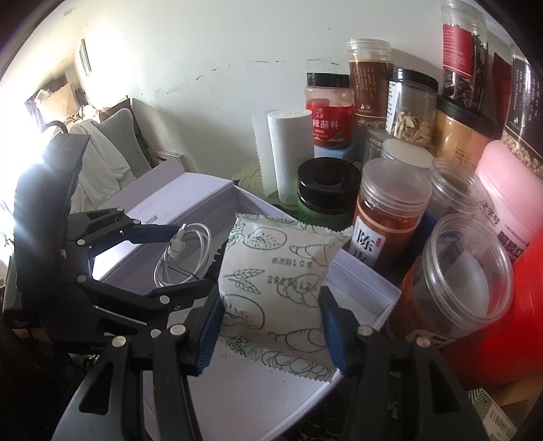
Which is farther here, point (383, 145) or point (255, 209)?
point (255, 209)

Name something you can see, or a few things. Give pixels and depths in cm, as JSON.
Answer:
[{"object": "spice jar", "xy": [387, 221], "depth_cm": 13.9}, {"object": "white snack packet", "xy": [282, 278], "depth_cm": 10.0}]

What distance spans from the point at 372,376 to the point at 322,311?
0.046 m

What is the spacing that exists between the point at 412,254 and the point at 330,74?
22.8 centimetres

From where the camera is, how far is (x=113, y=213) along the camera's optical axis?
157mm

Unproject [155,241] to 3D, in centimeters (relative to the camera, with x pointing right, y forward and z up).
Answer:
(-11.1, 18.2, -0.7)

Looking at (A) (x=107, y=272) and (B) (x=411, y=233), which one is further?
(A) (x=107, y=272)

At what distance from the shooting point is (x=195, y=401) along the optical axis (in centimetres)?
14.1

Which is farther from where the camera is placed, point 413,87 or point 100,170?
point 100,170

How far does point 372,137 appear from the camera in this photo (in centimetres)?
21.4

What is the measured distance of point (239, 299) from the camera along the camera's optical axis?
0.098 metres

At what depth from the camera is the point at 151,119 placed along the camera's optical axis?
67.1cm

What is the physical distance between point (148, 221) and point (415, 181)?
0.977ft

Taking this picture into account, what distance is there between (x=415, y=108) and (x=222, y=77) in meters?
0.391

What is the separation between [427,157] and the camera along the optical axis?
150mm

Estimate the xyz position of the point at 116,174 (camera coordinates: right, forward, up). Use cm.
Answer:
(-58.7, 61.5, 22.8)

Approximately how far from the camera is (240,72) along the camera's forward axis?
0.321m

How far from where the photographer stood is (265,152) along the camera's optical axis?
255mm
